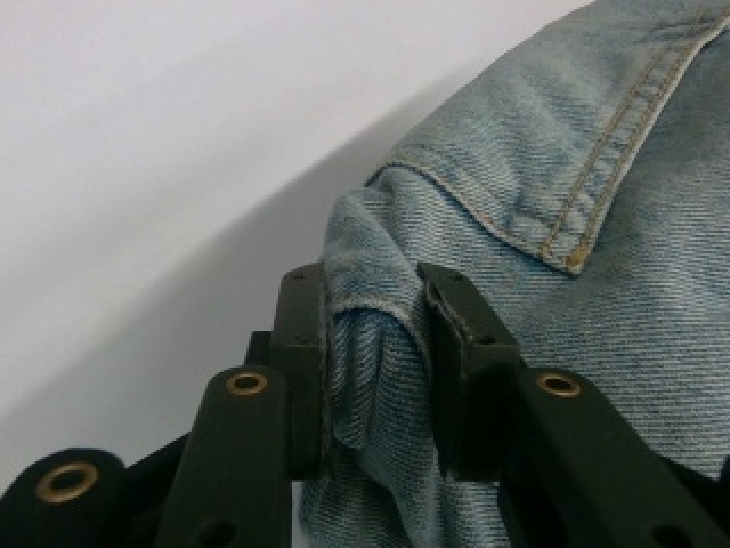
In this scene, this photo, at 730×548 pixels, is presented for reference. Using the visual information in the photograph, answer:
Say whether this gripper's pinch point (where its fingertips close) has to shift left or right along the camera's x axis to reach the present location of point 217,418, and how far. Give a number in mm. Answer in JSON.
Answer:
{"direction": "left", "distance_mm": 20}

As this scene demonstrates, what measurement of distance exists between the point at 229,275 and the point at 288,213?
0.132 ft

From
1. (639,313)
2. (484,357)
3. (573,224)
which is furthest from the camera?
(573,224)

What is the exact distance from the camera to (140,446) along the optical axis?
168 millimetres

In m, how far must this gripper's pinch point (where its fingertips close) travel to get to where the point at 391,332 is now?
0.020

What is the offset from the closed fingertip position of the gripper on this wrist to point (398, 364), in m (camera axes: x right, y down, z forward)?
(0.005, 0.009, -0.021)

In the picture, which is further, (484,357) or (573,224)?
(573,224)

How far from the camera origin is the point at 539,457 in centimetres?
6.3

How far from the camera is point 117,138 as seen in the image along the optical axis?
213mm

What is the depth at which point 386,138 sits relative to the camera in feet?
0.836

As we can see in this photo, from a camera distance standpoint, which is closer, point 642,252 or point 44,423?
point 642,252

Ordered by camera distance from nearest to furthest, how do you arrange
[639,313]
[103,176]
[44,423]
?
[639,313]
[44,423]
[103,176]

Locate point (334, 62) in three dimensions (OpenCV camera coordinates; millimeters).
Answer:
(-17, -114, 266)

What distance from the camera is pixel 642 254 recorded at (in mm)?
121

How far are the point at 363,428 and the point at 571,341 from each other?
0.165 ft

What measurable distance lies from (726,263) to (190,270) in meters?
0.173

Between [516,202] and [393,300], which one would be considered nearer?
[393,300]

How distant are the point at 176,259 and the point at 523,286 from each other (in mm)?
136

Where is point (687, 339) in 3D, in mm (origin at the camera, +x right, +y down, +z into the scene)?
(64, 13, 103)

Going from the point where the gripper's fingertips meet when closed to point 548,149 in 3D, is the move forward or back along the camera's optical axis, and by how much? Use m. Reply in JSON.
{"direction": "forward", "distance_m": 0.040}

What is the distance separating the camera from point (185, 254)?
20.0 cm

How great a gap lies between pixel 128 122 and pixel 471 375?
205mm

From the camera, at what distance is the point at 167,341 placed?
0.185 meters

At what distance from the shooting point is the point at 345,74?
0.869ft

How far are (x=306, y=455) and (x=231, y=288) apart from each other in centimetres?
13.2

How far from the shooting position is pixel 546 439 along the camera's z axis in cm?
6.2

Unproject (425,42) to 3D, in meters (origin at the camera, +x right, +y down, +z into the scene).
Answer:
(0.035, -0.136, 0.292)
